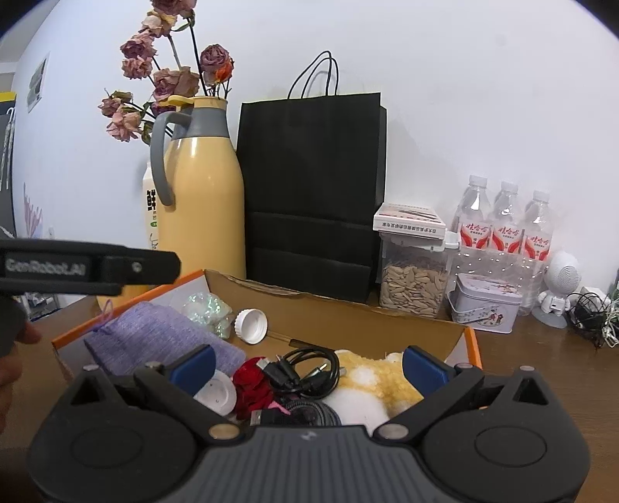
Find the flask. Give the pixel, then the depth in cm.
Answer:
(201, 201), 35.3 cm

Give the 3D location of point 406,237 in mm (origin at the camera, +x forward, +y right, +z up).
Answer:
(372, 130, 57)

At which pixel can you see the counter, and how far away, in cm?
[542,348], 32.0 cm

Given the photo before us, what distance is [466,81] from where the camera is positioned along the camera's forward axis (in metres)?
0.37

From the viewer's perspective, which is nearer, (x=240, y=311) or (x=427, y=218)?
(x=240, y=311)

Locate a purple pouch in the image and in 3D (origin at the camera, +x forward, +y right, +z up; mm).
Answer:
(155, 333), at (200, -121, -42)

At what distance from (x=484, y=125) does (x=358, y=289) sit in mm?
378

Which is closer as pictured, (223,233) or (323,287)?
(223,233)

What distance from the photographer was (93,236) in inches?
34.79

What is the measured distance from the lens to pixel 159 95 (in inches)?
14.13

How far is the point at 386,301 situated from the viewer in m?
0.43

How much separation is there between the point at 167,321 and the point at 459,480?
0.23 meters

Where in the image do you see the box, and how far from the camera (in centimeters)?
[348, 306], 29.4 centimeters

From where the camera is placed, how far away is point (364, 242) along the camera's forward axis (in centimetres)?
42.1

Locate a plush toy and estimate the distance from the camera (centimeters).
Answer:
(371,387), 19.6 centimeters

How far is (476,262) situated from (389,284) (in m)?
0.17

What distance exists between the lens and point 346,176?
0.40 meters

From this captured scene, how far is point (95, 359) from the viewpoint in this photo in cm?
15.1

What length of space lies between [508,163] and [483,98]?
12.6 cm

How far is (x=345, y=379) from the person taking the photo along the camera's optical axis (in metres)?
0.20

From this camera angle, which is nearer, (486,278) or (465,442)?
(465,442)

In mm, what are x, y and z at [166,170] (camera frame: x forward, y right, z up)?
(338, -196, 148)

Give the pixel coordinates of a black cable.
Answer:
(306, 372)
